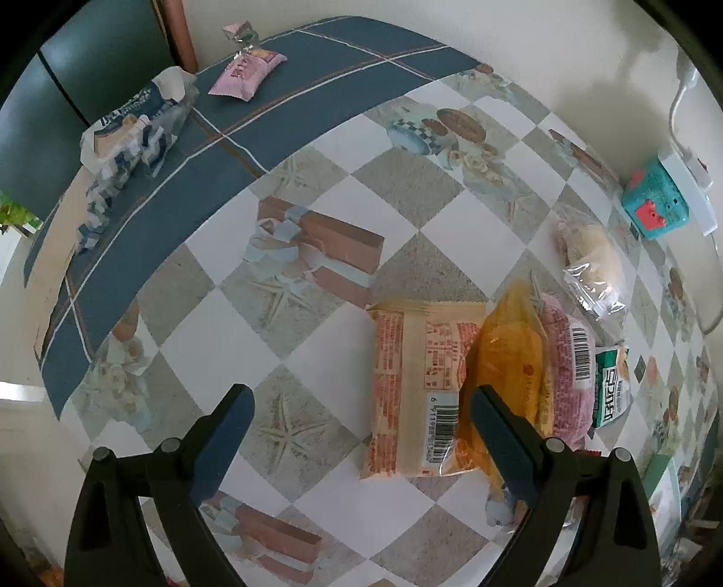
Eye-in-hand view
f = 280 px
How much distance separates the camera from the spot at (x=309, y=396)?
Approximately 5.9 inches.
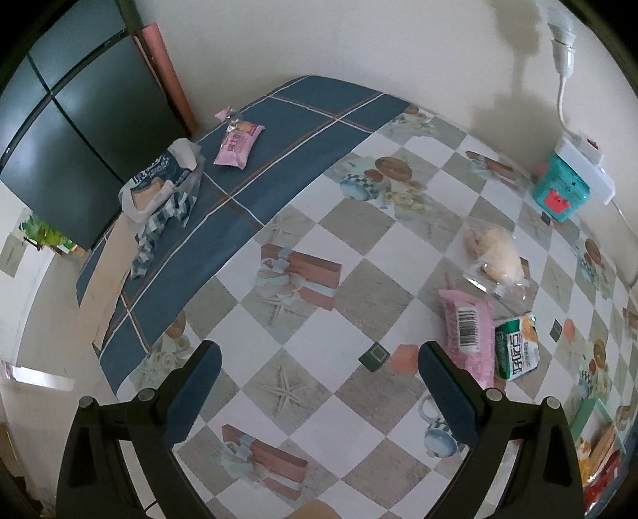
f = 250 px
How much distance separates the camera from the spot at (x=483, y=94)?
Approximately 9.5 inches.
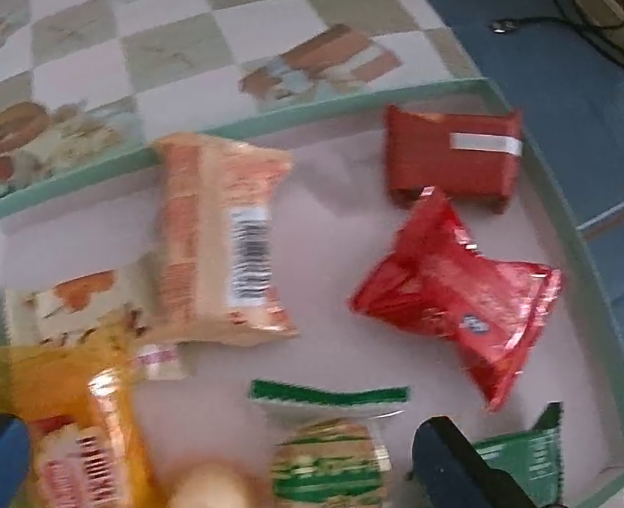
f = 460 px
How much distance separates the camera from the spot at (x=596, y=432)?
Approximately 7.8 inches.
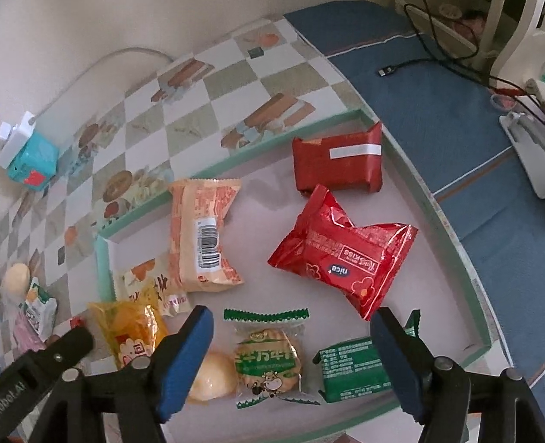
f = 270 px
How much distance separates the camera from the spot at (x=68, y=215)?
Approximately 11.7 inches.
